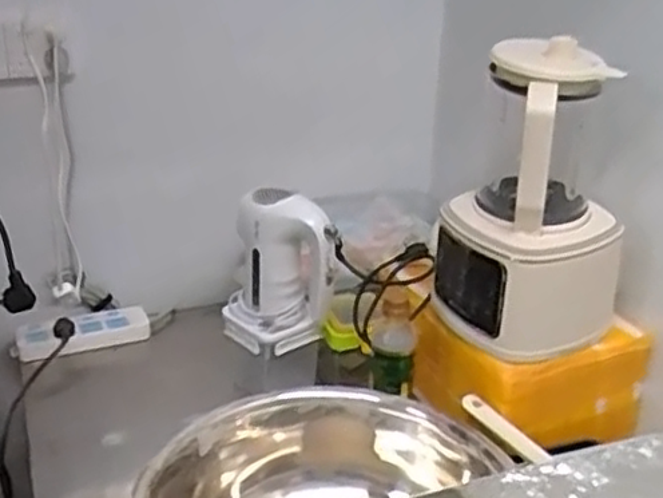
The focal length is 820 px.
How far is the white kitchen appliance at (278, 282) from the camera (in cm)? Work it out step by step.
Edges: (295, 191), (268, 354)
Real span ≈ 22.9 cm
Apparent span = √((295 − 268)² + (354 − 191)²) = 165 px
Distance from the camera = focal length × real span / apparent span = 820 × 22.9 / 165 = 113.8 cm
